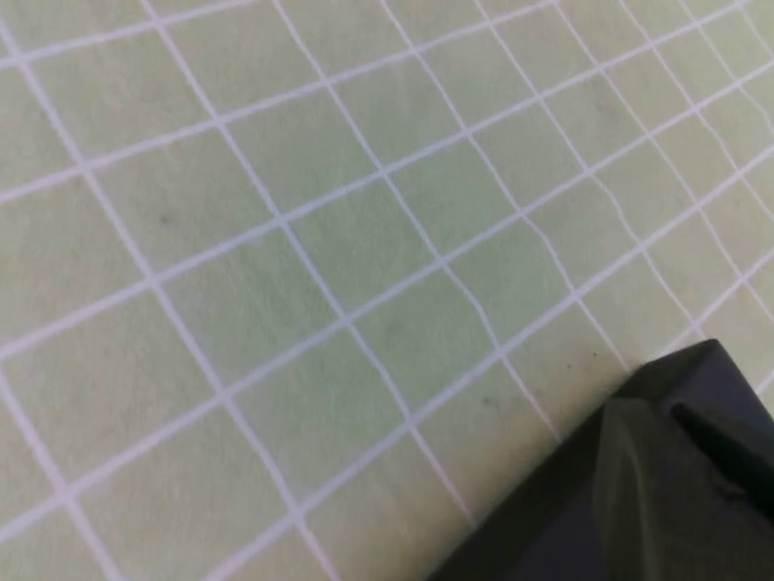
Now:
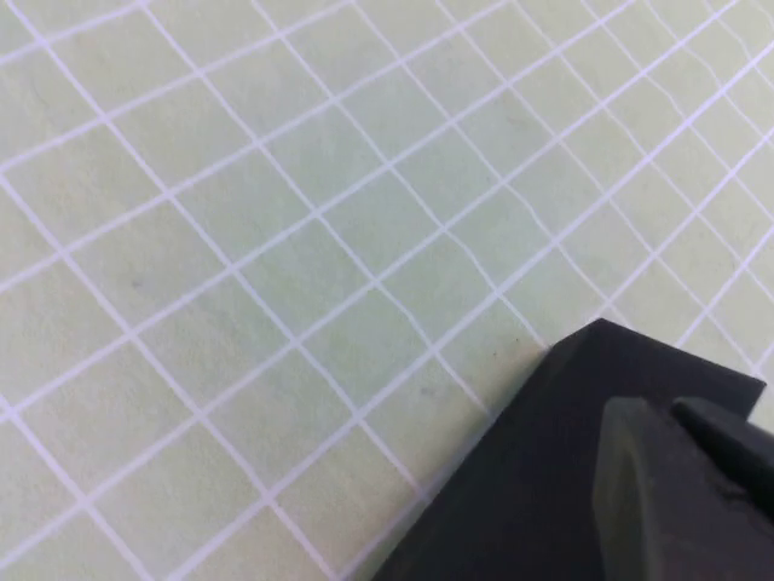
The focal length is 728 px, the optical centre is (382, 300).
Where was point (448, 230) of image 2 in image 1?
[526, 216]
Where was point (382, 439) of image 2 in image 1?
[437, 452]
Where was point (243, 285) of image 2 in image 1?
[292, 243]
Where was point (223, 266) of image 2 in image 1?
[270, 216]
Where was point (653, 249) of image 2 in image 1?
[741, 273]
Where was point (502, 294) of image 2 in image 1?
[580, 298]
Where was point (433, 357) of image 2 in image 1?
[500, 362]
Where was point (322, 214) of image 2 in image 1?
[388, 175]
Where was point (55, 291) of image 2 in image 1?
[64, 215]
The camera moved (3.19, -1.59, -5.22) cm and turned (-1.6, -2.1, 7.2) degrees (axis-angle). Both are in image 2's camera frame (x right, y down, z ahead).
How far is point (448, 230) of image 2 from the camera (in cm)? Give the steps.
In image 1: (526, 216)
Lens distortion: small
Corrected for the turn = (526, 216) rotated by (1.6, 2.1, -7.2) degrees = (541, 175)
Shift in x = 541 - 448 = 93 px
Pixels from centre = 541 - 382 = 159 px
Depth = (focal length * move right - pixels from centre * move ahead) / shift = (728 * 3.19 - 159 * (-5.22)) / 93 = (2322.32 - (-829.98)) / 93 = 3152.3 / 93 = 33.9 cm
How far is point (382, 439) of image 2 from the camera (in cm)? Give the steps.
In image 1: (437, 452)
Lens distortion: small
Corrected for the turn = (437, 452) rotated by (1.6, 2.1, -7.2) degrees = (481, 422)
Shift in x = 481 - 382 = 99 px
Pixels from centre = 481 - 382 = 99 px
Depth = (focal length * move right - pixels from centre * move ahead) / shift = (728 * 3.19 - 99 * (-5.22)) / 99 = (2322.32 - (-516.78)) / 99 = 2839.1 / 99 = 28.7 cm
